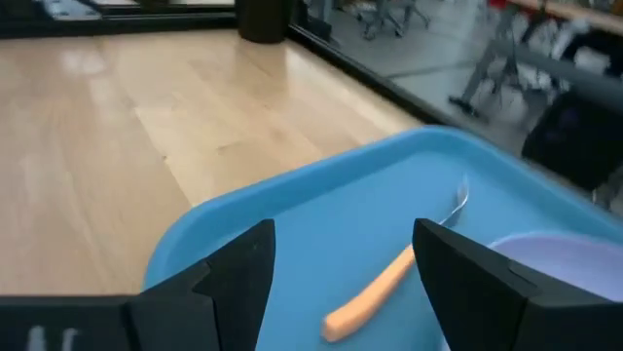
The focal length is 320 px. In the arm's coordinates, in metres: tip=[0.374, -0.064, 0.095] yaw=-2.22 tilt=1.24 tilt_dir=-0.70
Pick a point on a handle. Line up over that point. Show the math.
Handle: pixel (348, 317)
Where the gripper would land: (305, 348)
Error right in the picture ≈ 0.023 m
Error up in the picture ≈ 0.015 m
Picture right, in the arm's axes = (cos(yaw), sin(yaw)) = (cos(-2.22), sin(-2.22)) = (-0.605, -0.797)
Picture up, in the arm's axes = (-sin(yaw), cos(yaw)) = (0.797, -0.605)
Move = error right · picture right + error up · picture up = 0.023 · (-0.605, -0.797) + 0.015 · (0.797, -0.605) = (-0.002, -0.027) m
Target = tip + move = (0.374, -0.064) + (-0.002, -0.027) = (0.372, -0.091) m
Length of the move = √((-0.002)² + (-0.027)²) = 0.027 m
Lined up already (within 0.02 m)? 0.027 ≥ 0.02, so no
